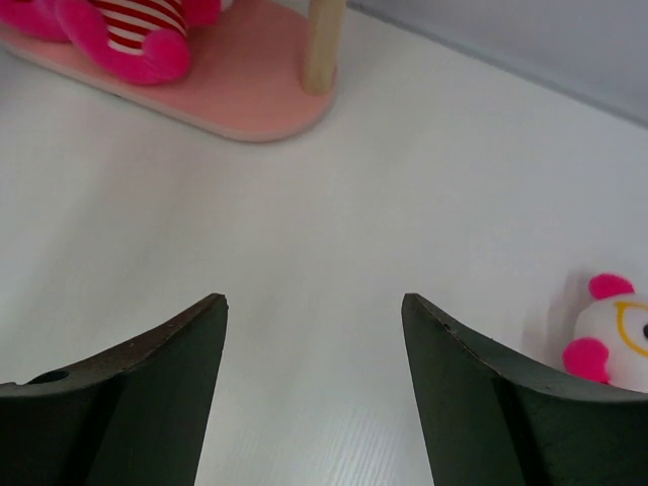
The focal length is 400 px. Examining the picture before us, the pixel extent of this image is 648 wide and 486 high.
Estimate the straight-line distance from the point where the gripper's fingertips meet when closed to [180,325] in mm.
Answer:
55

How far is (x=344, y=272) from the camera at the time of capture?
37.8 centimetres

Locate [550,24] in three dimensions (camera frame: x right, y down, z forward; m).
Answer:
(0.264, -0.258, 0.457)

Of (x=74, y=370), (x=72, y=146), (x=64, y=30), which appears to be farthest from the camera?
(x=72, y=146)

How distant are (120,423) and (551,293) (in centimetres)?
42.5

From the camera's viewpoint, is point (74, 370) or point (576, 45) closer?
point (74, 370)

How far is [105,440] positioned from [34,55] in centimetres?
47.0

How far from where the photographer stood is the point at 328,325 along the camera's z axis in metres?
0.359

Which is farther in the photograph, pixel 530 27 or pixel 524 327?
pixel 530 27

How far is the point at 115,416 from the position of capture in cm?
6.8

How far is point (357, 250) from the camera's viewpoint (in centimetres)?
38.8

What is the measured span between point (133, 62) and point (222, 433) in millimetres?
336

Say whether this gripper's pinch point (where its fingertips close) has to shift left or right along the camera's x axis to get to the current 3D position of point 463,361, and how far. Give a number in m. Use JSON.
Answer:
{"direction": "right", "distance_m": 0.034}

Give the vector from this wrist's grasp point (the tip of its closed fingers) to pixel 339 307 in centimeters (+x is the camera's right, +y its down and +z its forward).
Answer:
(1.8, 3.6, 21.7)

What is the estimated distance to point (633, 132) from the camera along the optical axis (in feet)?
1.615

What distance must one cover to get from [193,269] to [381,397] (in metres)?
0.202

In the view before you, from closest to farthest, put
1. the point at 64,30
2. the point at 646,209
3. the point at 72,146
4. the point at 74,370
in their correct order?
1. the point at 74,370
2. the point at 64,30
3. the point at 72,146
4. the point at 646,209

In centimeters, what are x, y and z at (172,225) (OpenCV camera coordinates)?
(-14.3, -2.0, 37.4)

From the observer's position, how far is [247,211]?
1.272 ft

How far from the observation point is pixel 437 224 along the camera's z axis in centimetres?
40.9

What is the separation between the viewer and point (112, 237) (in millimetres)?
363

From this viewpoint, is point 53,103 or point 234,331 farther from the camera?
point 53,103

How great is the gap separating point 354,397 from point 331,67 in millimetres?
310

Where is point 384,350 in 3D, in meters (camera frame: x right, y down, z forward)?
(0.054, 0.094, 0.358)

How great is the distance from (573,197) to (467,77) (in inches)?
7.54

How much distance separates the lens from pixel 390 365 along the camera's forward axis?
35.4 centimetres

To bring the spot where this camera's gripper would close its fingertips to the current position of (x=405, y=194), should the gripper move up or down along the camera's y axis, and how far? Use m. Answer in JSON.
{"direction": "up", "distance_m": 0.074}
